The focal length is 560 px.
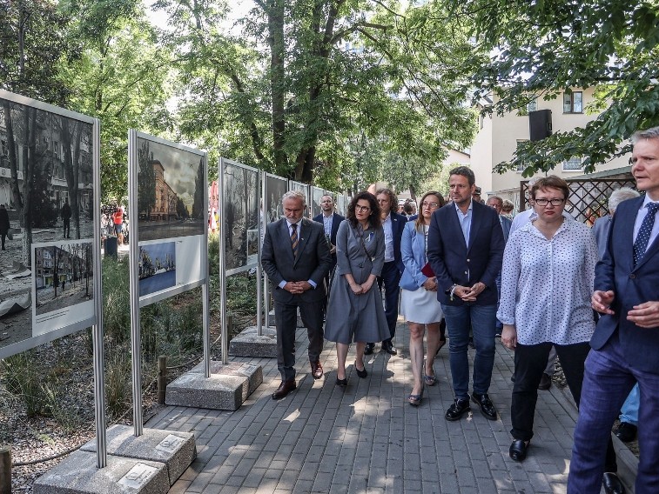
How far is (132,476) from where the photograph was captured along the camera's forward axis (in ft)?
11.5

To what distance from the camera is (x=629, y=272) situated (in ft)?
9.53

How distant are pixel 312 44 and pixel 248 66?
11.1ft

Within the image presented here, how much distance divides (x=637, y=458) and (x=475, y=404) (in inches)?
68.6

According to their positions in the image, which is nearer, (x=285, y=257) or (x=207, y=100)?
(x=285, y=257)

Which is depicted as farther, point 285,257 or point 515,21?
point 515,21

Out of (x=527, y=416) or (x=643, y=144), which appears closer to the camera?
(x=643, y=144)

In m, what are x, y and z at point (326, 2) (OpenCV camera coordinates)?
(-0.09, -6.44, 14.80)

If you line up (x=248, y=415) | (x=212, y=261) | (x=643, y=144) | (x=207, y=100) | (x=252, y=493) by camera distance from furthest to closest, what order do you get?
(x=207, y=100), (x=212, y=261), (x=248, y=415), (x=252, y=493), (x=643, y=144)

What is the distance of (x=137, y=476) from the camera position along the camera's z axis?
352 cm

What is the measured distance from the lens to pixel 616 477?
366 centimetres

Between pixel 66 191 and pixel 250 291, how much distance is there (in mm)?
8581

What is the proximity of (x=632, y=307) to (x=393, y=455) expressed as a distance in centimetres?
221

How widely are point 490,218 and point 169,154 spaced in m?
2.83

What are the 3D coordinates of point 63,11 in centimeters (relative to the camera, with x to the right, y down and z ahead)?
(-641, -567, 1371)

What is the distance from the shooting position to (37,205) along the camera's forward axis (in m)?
2.93

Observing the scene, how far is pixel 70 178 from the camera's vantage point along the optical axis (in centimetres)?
325

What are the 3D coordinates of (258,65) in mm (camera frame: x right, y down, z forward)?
(-2155, -5558, 17303)

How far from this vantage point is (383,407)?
17.9 ft

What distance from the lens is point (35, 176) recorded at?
2.93 m

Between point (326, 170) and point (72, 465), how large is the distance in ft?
58.4

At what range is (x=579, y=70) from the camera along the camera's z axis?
712cm

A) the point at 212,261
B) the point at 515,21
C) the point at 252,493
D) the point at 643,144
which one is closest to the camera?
the point at 643,144
